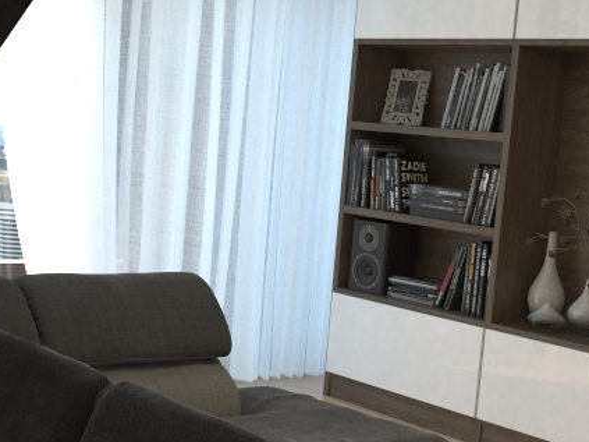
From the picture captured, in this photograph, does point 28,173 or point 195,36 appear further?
point 195,36

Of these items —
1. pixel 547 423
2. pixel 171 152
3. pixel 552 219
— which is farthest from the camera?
pixel 171 152

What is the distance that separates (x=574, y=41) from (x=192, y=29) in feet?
5.80

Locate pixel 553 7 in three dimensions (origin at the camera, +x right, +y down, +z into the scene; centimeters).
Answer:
(102, -83, 484)

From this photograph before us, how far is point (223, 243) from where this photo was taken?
5845 mm

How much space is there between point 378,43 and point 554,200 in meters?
1.11

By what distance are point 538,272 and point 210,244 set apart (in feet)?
5.02

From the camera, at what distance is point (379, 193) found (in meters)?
5.68

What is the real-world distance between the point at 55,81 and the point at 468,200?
178 centimetres

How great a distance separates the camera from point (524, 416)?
4.91m

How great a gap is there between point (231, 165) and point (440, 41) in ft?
3.81

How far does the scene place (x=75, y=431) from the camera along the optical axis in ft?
4.13

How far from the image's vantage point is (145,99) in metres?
5.56

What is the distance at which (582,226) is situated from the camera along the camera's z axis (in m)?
5.11

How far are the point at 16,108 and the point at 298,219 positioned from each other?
1611 millimetres

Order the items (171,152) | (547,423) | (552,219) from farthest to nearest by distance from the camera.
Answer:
1. (171,152)
2. (552,219)
3. (547,423)

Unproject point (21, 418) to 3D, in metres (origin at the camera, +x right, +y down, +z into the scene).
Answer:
(-0.29, 0.21, 1.32)

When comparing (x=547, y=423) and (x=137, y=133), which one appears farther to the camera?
(x=137, y=133)

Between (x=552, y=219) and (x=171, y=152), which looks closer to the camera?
(x=552, y=219)

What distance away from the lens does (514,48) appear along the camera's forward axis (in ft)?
16.5

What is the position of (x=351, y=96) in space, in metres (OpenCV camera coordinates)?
(0.27, -0.58, 5.81)

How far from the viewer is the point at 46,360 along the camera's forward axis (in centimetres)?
135

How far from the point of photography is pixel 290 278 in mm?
6102
